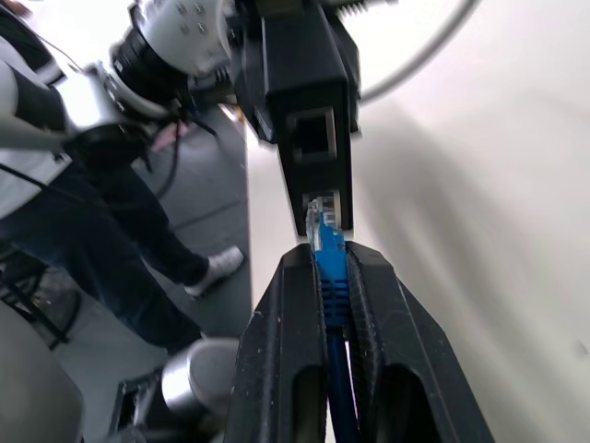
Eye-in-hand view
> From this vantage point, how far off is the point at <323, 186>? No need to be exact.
Roughly 11 cm.
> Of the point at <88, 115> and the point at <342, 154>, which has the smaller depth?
the point at <342, 154>
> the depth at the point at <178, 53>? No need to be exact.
Maybe 24 cm.
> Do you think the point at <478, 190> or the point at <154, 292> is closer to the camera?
The point at <478, 190> is the nearer one.
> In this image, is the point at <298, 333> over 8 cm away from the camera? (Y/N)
N.
